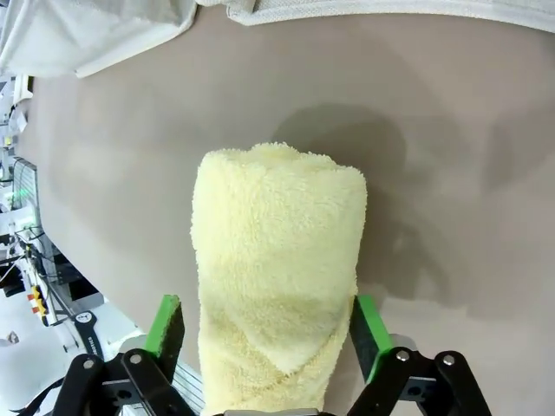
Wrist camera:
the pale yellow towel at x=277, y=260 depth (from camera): 4.6 inches
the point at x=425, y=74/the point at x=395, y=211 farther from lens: the point at x=395, y=211
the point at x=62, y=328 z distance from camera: 20.1 inches
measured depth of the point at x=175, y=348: 4.5 inches
